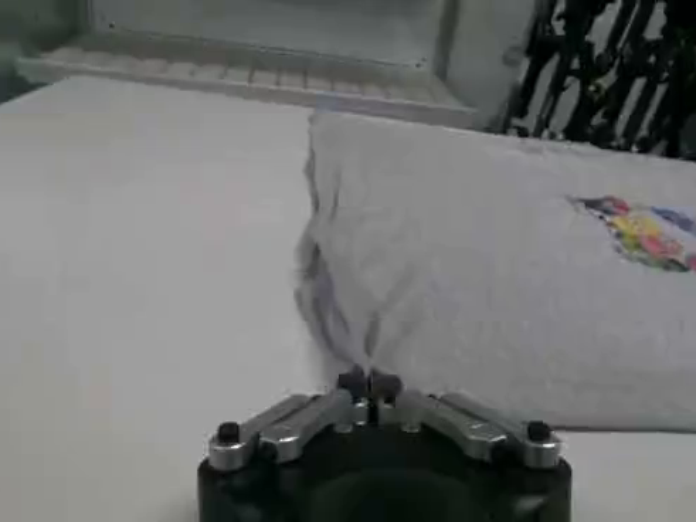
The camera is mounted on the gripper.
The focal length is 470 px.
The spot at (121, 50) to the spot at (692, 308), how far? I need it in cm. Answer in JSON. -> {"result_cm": 112.0}
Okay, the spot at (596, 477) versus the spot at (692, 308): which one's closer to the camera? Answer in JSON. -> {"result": "spot at (596, 477)"}
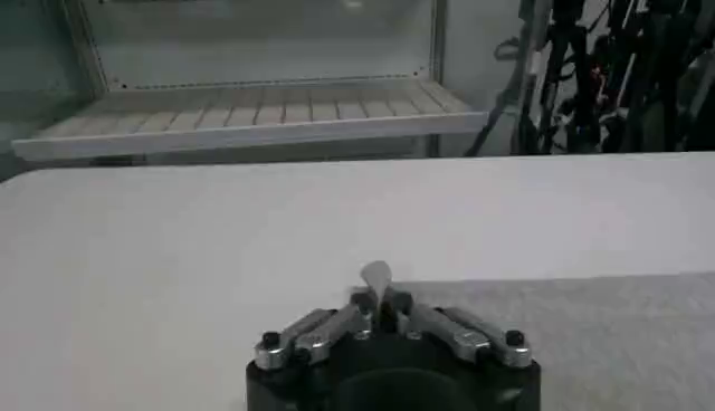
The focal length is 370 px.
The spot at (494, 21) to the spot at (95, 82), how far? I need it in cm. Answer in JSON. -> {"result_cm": 104.9}
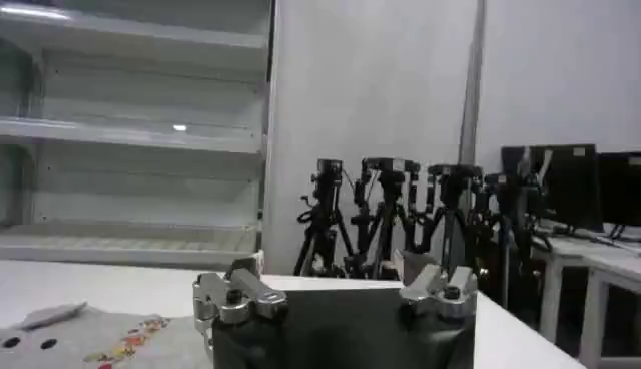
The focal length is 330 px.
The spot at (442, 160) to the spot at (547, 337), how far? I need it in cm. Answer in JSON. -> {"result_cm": 94.2}
